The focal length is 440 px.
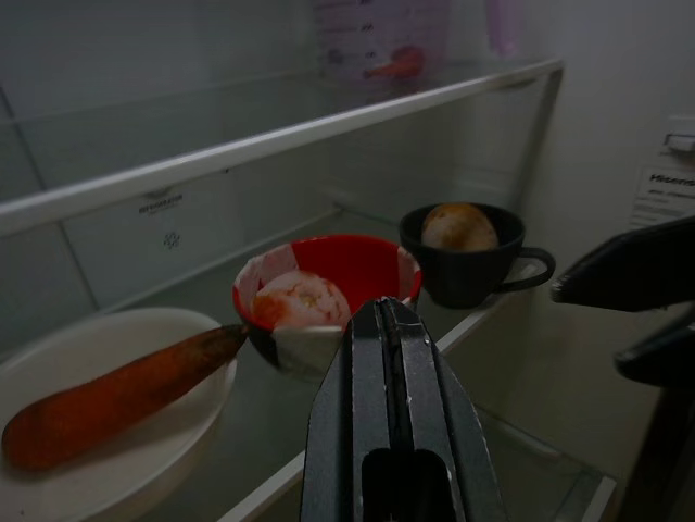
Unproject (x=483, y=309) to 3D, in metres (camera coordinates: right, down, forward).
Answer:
(0.111, 0.039, 0.355)

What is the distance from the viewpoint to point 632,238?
163mm

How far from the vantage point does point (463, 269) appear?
32.6cm

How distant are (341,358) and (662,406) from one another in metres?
0.412

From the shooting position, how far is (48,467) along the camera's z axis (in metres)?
0.233

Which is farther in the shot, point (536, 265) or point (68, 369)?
point (536, 265)

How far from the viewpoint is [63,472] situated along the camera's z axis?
237 millimetres

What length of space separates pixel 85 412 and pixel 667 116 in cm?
41.1

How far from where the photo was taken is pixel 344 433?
0.069 m

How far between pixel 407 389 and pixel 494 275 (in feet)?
0.916

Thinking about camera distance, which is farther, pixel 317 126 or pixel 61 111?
pixel 61 111

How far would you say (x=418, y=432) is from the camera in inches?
2.64

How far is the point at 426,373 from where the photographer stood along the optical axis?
0.076 m

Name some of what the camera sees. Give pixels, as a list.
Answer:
- clear pinkish container (380, 44)

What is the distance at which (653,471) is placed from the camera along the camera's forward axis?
0.402m

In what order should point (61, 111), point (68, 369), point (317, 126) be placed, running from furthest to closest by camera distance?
point (61, 111) > point (68, 369) > point (317, 126)

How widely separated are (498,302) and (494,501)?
31.3 centimetres

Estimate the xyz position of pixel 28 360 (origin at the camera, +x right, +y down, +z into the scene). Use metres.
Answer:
(-0.203, 0.062, 0.273)
